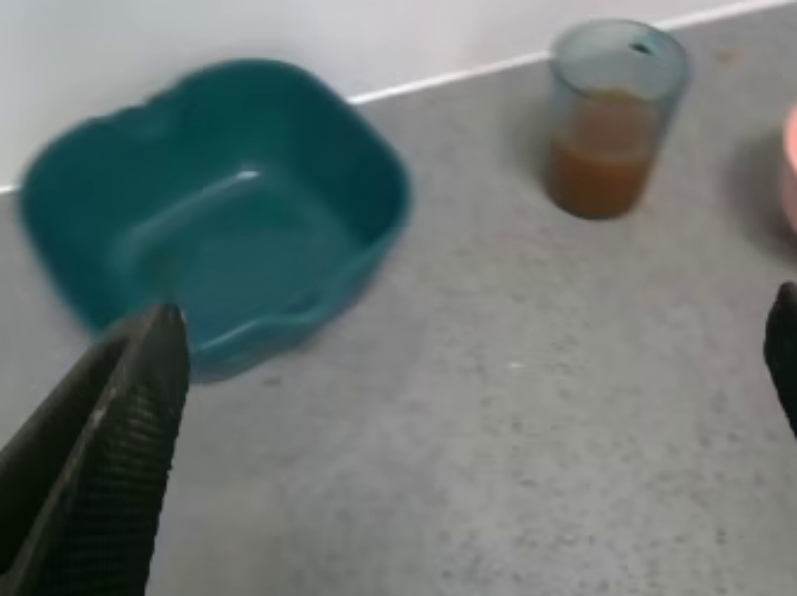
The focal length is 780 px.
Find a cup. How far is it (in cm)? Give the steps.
Location: (614, 114)
Edges: (613, 214), (621, 19)
Size in pixels = √((621 - 613)² + (214 - 19)²) = 195 px
True size ≈ 12.5 cm
Distance = focal length · true size / size in pixels = 780 · 12.5 / 195 = 50.0 cm
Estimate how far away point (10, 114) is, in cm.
54.5
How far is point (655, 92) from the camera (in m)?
0.47
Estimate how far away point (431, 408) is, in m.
0.47
